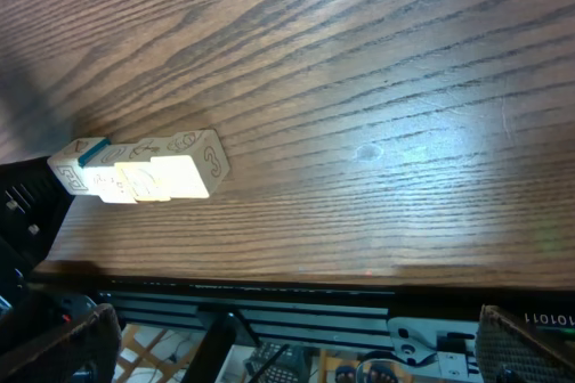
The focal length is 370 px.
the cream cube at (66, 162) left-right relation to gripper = Left.
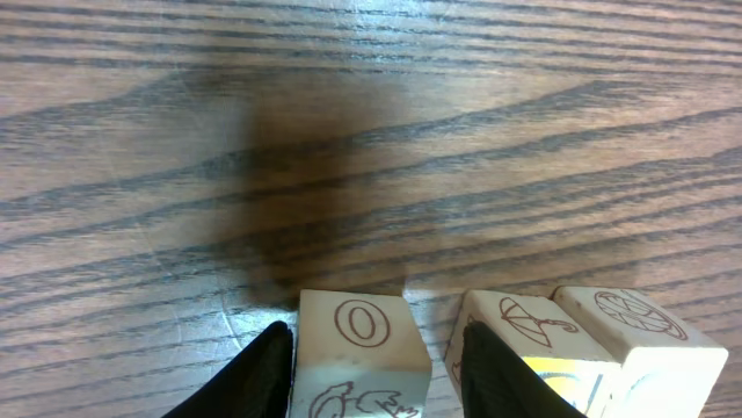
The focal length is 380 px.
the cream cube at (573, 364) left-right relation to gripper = Right.
